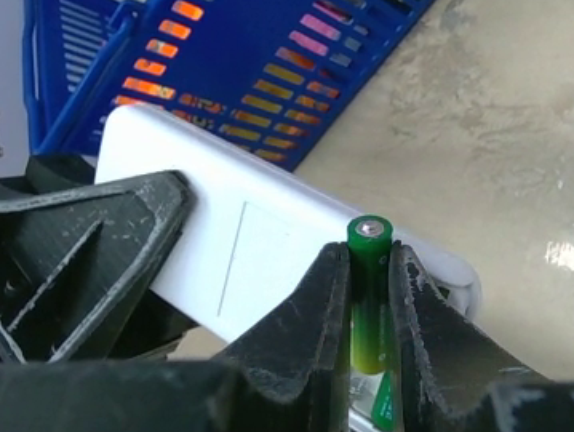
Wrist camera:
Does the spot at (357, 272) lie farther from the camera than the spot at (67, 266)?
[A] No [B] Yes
A
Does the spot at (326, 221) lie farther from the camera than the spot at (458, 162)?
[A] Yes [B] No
B
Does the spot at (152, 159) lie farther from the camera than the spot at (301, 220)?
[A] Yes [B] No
A
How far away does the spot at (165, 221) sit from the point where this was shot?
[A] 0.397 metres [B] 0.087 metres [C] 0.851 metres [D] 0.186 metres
D
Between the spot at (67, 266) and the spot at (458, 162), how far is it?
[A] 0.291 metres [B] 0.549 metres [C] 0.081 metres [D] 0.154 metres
A
